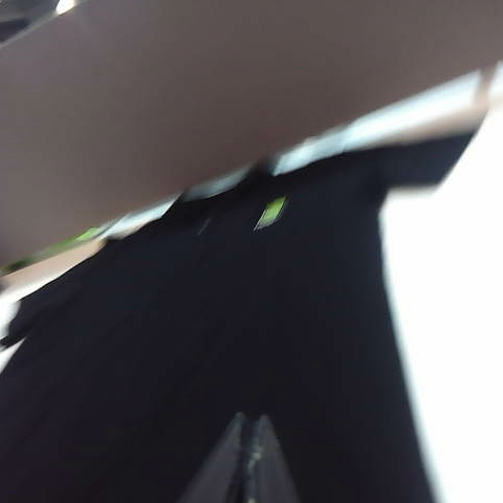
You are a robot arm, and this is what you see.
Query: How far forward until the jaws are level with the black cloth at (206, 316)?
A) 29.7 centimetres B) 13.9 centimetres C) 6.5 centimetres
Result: A
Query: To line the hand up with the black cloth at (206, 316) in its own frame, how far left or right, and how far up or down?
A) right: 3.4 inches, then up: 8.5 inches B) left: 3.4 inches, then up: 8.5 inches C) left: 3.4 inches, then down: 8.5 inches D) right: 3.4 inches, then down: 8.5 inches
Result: C
